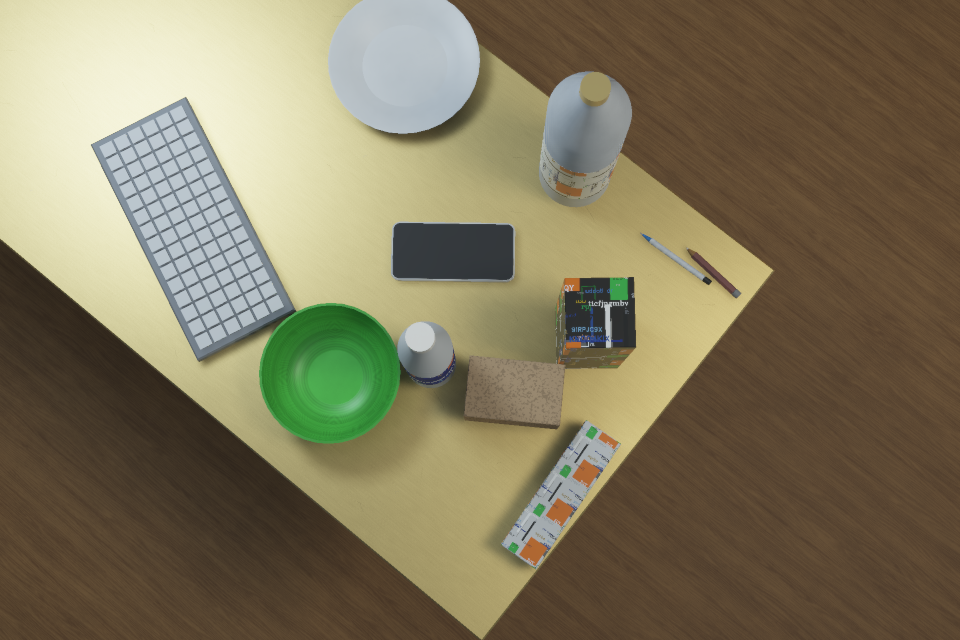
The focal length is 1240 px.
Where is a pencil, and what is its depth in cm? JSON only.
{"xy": [714, 273], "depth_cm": 148.3}
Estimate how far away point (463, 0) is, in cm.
231.8
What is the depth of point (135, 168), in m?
1.502
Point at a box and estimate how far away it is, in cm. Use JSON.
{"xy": [514, 392], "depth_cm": 140.2}
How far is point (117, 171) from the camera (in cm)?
150.1
